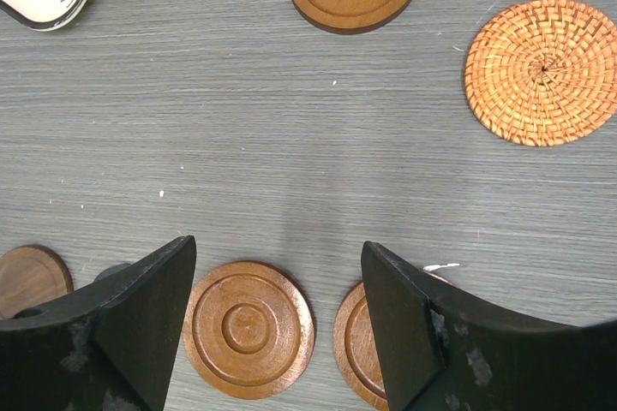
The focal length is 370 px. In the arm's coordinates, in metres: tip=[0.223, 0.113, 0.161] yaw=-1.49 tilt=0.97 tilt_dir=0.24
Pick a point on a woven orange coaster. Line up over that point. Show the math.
Woven orange coaster: pixel (548, 71)
Spot straight below the gripper: (318, 241)
Gap right in the picture ≈ 0.165 m
Gap up in the picture ≈ 0.123 m
Picture right, in the arm's axes = (cos(yaw), sin(yaw)) = (cos(-1.49), sin(-1.49)) = (0.081, -0.997)
Picture up, in the arm's axes = (-sin(yaw), cos(yaw)) = (0.997, 0.081)
Move = gap right * picture right + gap up * picture up = 0.165 * (0.081, -0.997) + 0.123 * (0.997, 0.081) = (0.136, -0.155) m
New position = tip + move = (0.223, 0.113) + (0.136, -0.155) = (0.359, -0.042) m
Distance to move = sqrt(0.136^2 + (-0.155)^2) = 0.206 m
Lined up to begin with (within 0.02 m)? 0.206 >= 0.02, so no
